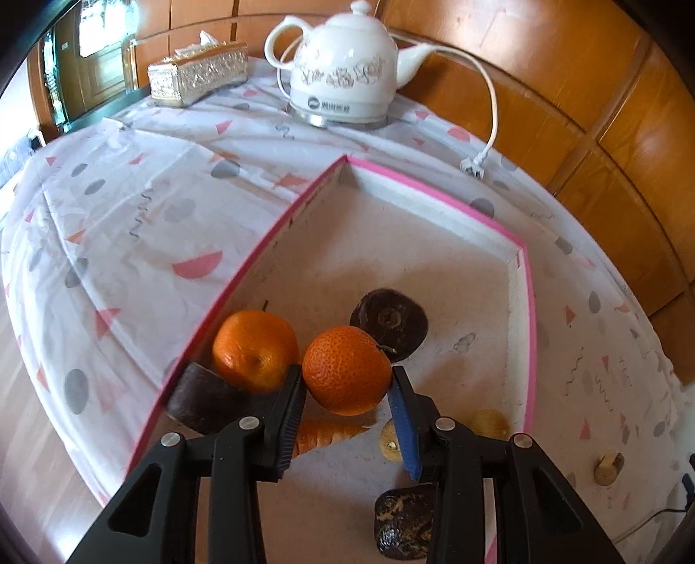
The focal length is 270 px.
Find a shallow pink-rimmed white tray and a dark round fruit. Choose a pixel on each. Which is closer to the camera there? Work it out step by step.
Shallow pink-rimmed white tray: pixel (365, 227), depth: about 20.4 cm
Dark round fruit: pixel (387, 314), depth: about 14.2 cm
Compare the depths: 14.2 < 20.4
Answer: dark round fruit
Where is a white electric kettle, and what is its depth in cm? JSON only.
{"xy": [358, 85], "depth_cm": 24.3}
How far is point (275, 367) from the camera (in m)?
0.112
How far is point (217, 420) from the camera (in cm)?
9.3
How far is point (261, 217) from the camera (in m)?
0.195
